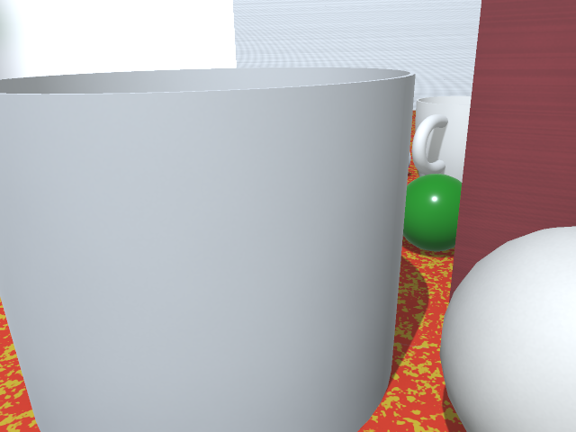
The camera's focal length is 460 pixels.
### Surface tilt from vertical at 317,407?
1°

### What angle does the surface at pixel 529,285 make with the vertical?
53°

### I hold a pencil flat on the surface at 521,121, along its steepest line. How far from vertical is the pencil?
0°

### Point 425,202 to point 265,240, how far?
15.9 cm

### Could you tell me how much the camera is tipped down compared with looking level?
20°

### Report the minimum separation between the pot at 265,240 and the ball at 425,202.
5.2 cm

